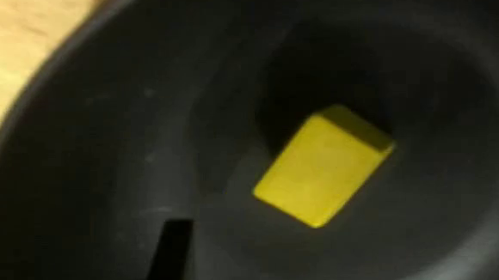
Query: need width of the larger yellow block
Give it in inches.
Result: about 0.8 inches
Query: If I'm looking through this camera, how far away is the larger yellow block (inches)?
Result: about 5.9 inches
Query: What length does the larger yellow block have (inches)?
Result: about 1.2 inches
